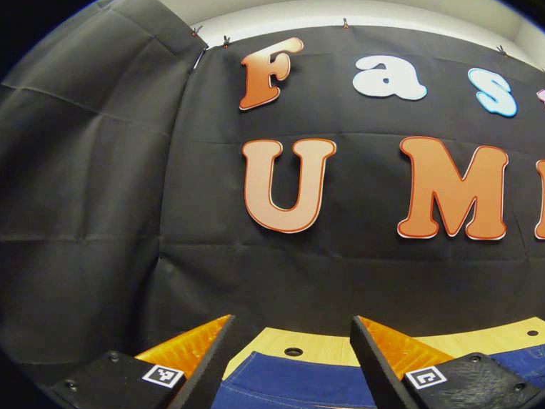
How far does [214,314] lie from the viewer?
0.74m

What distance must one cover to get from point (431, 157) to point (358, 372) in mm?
651

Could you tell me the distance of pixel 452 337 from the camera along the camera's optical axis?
0.43 meters

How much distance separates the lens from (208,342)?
9.8 cm

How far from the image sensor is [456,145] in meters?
0.45

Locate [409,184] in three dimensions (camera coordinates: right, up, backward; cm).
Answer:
(34.9, 6.6, -51.0)

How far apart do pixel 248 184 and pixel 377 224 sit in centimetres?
40.4

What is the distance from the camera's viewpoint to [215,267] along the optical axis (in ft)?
2.43

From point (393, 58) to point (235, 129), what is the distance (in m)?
0.61

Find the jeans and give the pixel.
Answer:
(296, 406)

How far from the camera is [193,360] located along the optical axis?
0.08 m

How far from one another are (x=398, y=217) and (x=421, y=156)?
7.74 inches

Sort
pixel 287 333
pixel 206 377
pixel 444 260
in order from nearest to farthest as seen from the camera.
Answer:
pixel 206 377 → pixel 444 260 → pixel 287 333

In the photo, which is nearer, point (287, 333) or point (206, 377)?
point (206, 377)

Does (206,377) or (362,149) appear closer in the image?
(206,377)

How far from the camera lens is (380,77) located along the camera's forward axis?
1.771ft

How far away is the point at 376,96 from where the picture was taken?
1.788ft

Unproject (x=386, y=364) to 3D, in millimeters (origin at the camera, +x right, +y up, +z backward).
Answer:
(47, -78, -66)

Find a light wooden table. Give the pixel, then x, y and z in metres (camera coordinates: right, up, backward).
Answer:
(311, 343), at (0.108, -0.482, -0.572)
